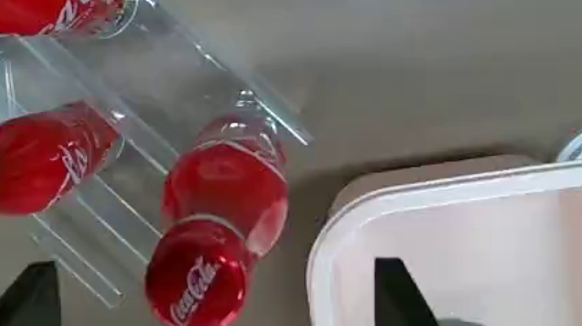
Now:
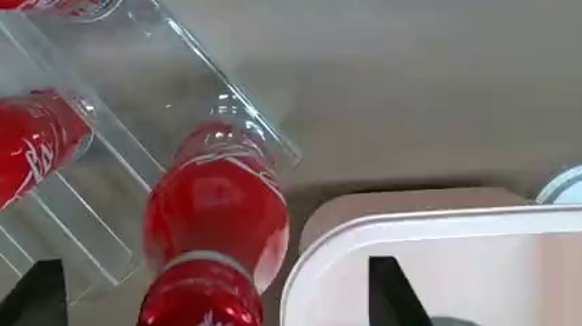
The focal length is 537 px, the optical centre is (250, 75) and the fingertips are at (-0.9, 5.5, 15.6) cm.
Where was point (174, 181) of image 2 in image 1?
[183, 165]
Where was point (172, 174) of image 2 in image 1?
[182, 160]
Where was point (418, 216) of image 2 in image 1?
[428, 183]
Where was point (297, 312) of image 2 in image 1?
[323, 275]
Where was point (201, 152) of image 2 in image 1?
[207, 140]
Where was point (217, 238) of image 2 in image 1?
[216, 205]
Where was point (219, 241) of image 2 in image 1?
[217, 207]
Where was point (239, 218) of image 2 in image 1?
[237, 190]
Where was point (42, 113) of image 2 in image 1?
[74, 123]
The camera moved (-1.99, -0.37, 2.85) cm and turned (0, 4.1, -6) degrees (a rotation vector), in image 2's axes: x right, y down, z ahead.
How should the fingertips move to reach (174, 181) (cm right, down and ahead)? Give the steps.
Same point in image 1: (183, 165)
Lens distortion: small
Without the rotation = (183, 165) rotated by (0, -4.1, 6) degrees = (134, 156)
Parallax in x = 134 - 174 = -40 px
Pixels from centre = 134 - 250 = -116 px
Depth = (focal length * move right - pixels from centre * move ahead) / parallax = (537 * (-1.99) - (-116) * 2.85) / (-40) = (-1068.63 - (-330.6)) / (-40) = -738.03 / (-40) = 18.5 cm
Right of the camera = (x - centre x) * depth / focal length = (174 - 250) * 18.5 / 537 = -2.6 cm
Down from the camera = (y - centre y) * depth / focal length = (181 - 75) * 18.5 / 537 = 3.7 cm
From the fingertips = (right, down, depth) - fingertips = (-2.6, 3.7, 18.5) - (-0.9, 5.5, 15.6) = (-1.7, -1.8, 2.9) cm
Would the fingertips close on that exact spot? no
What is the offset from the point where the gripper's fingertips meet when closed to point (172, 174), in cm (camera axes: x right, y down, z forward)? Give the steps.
Same point in image 1: (182, 160)
Lens distortion: small
Without the rotation = (182, 160) rotated by (0, -4.1, 6) degrees = (134, 151)
Parallax in x = 134 - 172 = -38 px
Pixels from centre = 134 - 250 = -116 px
Depth = (focal length * move right - pixels from centre * move ahead) / parallax = (537 * (-1.99) - (-116) * 2.85) / (-38) = (-1068.63 - (-330.6)) / (-38) = -738.03 / (-38) = 19.4 cm
Right of the camera = (x - centre x) * depth / focal length = (172 - 250) * 19.4 / 537 = -2.8 cm
Down from the camera = (y - centre y) * depth / focal length = (174 - 75) * 19.4 / 537 = 3.6 cm
From the fingertips = (right, down, depth) - fingertips = (-2.8, 3.6, 19.4) - (-0.9, 5.5, 15.6) = (-1.9, -1.9, 3.8) cm
Would the fingertips close on that exact spot? no
